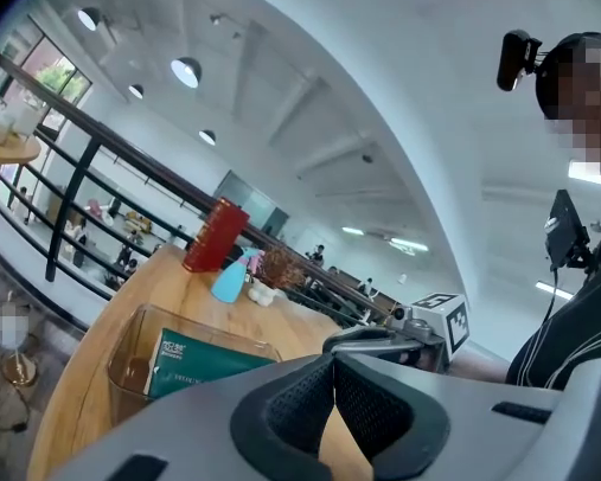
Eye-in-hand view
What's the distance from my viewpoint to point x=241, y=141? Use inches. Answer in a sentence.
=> Relative to the camera, point x=241, y=141 sits at a depth of 229.1 in.
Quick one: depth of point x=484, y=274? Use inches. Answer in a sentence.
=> Point x=484, y=274 has a depth from the camera of 116.0 in.
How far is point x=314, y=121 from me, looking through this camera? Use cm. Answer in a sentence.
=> The distance between the lens and point x=314, y=121 is 375.7 cm.
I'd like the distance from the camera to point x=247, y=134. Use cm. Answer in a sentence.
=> The z-distance from the camera to point x=247, y=134 is 574.1 cm.
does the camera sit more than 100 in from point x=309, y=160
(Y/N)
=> Y
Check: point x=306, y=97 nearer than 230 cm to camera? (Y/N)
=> N
